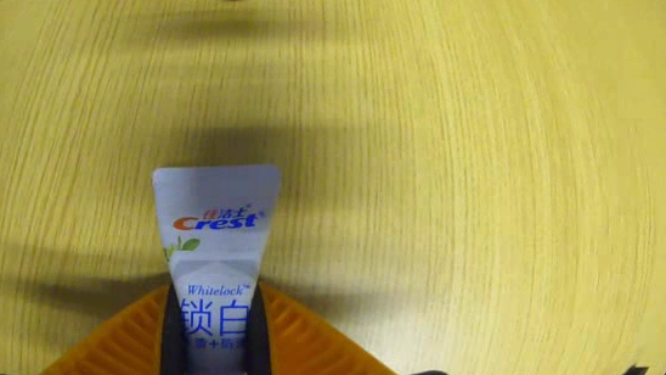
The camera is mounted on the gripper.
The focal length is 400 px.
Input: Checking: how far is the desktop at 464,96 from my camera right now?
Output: I'd estimate 20.2 centimetres.
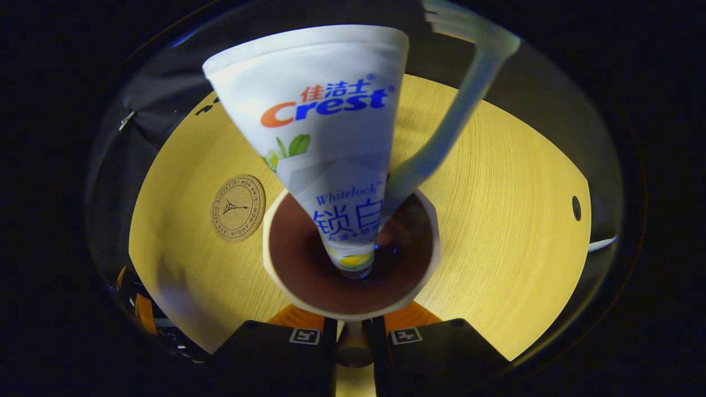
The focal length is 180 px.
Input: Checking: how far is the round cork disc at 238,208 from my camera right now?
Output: I'd estimate 19.2 centimetres.
